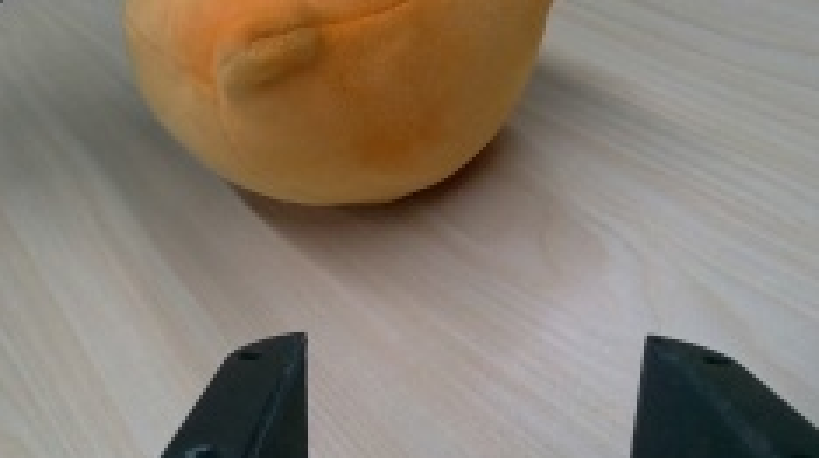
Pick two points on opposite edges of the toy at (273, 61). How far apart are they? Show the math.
Actual size: about 12.1 cm
Edge pixels: (134, 61), (533, 61)
Size in pixels = 533 - 134 = 399 px
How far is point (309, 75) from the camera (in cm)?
20.2
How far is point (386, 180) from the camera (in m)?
0.23
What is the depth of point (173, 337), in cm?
25.6
